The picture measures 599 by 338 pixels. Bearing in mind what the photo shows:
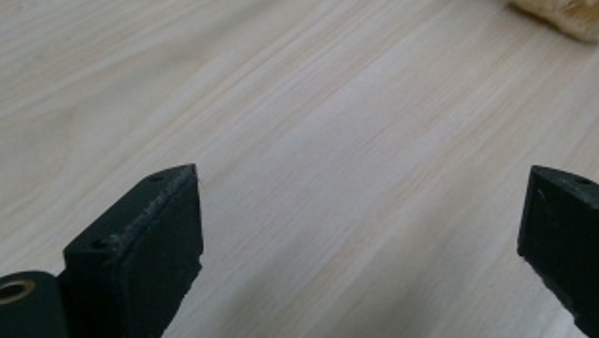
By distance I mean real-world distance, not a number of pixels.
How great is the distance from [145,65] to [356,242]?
0.111 meters

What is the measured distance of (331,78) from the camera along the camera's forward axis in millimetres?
167

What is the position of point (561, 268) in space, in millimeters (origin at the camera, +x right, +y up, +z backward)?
(53, -20, -80)

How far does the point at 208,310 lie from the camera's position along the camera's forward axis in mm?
125

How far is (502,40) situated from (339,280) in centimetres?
13.1

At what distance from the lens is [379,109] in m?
0.160

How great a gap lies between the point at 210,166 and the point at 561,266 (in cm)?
11.0

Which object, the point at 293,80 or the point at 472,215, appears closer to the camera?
the point at 472,215

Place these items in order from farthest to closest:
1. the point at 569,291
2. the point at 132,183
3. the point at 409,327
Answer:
the point at 132,183
the point at 409,327
the point at 569,291

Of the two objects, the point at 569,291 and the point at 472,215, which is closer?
the point at 569,291

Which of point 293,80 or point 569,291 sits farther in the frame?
point 293,80

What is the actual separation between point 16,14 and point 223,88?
0.334 ft

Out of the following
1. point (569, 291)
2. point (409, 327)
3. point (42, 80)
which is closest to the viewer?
point (569, 291)

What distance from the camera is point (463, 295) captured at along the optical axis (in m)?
0.126

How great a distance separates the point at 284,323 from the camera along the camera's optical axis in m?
0.123

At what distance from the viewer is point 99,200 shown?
142 millimetres

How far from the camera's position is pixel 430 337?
0.120 m

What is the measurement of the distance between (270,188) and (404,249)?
0.049 m

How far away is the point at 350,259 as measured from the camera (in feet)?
0.432

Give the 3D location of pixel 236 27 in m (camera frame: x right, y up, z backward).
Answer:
(-0.027, 0.062, -0.182)

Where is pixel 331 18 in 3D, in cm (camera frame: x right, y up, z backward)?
(1.5, 6.8, -18.5)

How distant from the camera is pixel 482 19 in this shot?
185 mm

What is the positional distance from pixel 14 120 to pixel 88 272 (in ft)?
0.401
